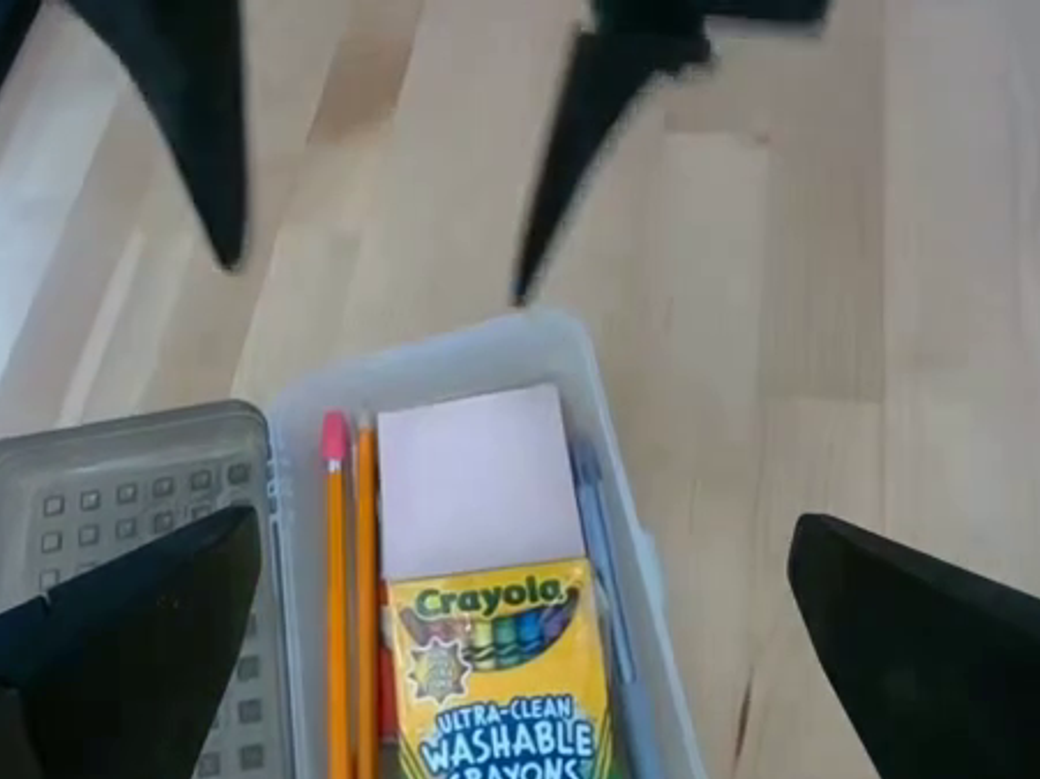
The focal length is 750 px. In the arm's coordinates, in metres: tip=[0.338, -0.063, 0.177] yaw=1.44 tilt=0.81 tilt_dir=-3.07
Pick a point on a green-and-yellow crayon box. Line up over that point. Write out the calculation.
Green-and-yellow crayon box: at (499, 690)
Where the gripper would land: (588, 675)
Gap right in the picture ~ -0.029 m
Gap up in the picture ~ -0.005 m
Picture right, in the arm's axes = (cos(yaw), sin(yaw)) = (cos(1.44), sin(1.44)) = (0.130, 0.991)
Picture up, in the arm's axes = (-sin(yaw), cos(yaw)) = (-0.991, 0.130)
Move = gap right * picture right + gap up * picture up = -0.029 * (0.130, 0.991) + (-0.005) * (-0.991, 0.130) = (0.001, -0.029) m
Target = tip + move = (0.338, -0.063) + (0.001, -0.029) = (0.339, -0.092) m
Distance to move = sqrt(0.001**2 + (-0.029)**2) = 0.029 m
Lined up before moving (within 0.02 m)? 0.029 >= 0.02, so no
